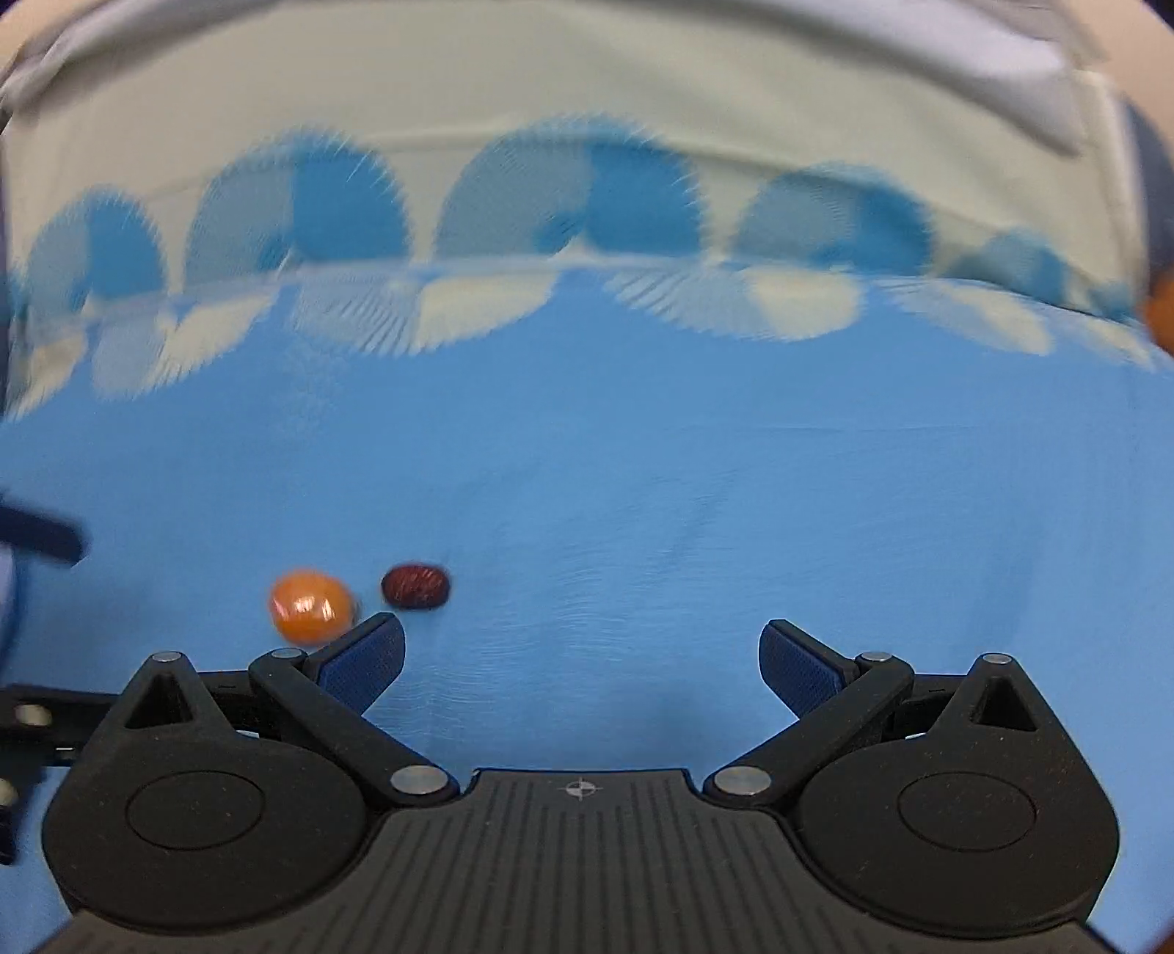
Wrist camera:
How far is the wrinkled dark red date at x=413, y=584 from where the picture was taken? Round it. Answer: roughly 0.24 metres
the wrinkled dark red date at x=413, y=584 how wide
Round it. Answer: roughly 0.02 metres
